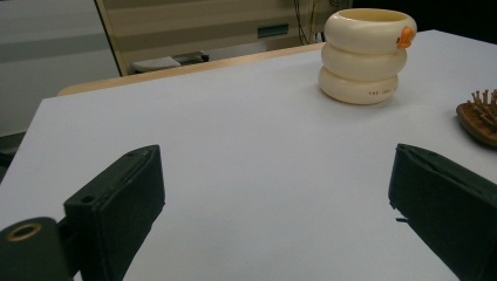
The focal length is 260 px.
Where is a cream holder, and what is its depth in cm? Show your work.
Position in the image: (365, 54)
Edges: (321, 50), (406, 62)
Apparent size = √((406 - 321)² + (62 - 50)²) = 86 px
Physical size ≈ 9.9 cm
Distance from the camera = focal length × physical size / apparent size = 260 × 9.9 / 86 = 29.9 cm
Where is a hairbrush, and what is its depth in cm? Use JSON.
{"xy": [481, 117], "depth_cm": 26.0}
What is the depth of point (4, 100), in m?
1.181
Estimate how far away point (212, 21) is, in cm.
139.1
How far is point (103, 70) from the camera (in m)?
1.281
